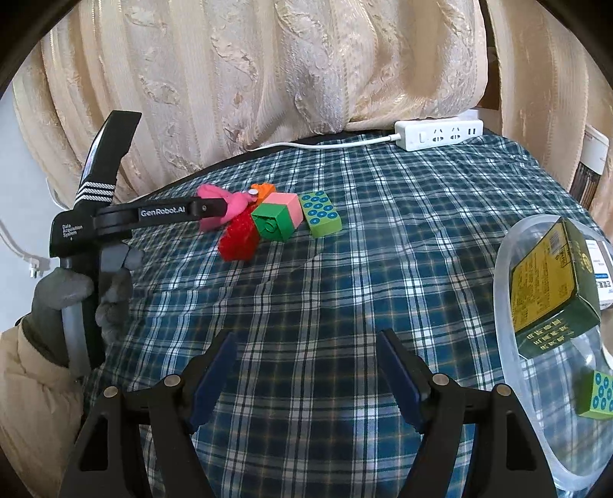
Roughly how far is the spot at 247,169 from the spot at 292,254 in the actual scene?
The distance separating the spot at 247,169 and the spot at 292,254 is roughly 25.7 centimeters.
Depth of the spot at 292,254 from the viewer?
The range from the camera to the spot at 292,254 is 20.9 centimeters.
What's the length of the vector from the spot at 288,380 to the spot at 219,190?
The distance separating the spot at 288,380 and the spot at 219,190 is roughly 27.8 centimeters.
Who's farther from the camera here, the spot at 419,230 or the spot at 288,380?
Between the spot at 419,230 and the spot at 288,380, the more distant from the lens is the spot at 419,230.
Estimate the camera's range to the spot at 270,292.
From the lens, the spot at 270,292 is about 18.5 centimeters away.
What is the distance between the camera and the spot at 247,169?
The spot at 247,169 appears at a camera distance of 38.3 centimeters.
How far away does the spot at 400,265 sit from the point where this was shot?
The spot at 400,265 has a depth from the camera of 17.2 centimeters.
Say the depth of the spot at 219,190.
The camera is separated from the spot at 219,190 by 31.1 centimeters.
